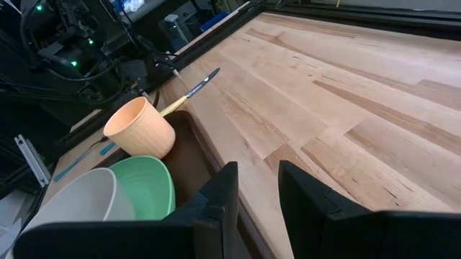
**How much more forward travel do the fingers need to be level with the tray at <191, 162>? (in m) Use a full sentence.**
Only counting the approach direction, the tray at <191, 162> is forward of the fingertip plane by 0.226 metres.

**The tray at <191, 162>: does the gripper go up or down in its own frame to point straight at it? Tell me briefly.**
It's down in the gripper's frame.

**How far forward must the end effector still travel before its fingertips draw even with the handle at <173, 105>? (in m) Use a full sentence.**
Ignoring sideways offset, the handle at <173, 105> is ahead of the fingertips along the approach axis by 0.408 metres.

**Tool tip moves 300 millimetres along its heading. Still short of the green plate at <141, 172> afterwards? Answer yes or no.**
no

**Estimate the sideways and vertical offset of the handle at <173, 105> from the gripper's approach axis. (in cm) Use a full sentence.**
Move the gripper 14.7 centimetres to the left and 7.4 centimetres down.

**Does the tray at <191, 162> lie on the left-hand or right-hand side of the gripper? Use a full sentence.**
To grasp the tray at <191, 162>, the jaws have to slide left.

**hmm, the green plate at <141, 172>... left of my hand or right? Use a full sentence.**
To line up with the green plate at <141, 172>, the gripper must shift left.

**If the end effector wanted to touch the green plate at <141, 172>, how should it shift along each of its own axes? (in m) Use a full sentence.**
Move 0.159 metres to the left, 0.137 metres down and 0.227 metres forward.

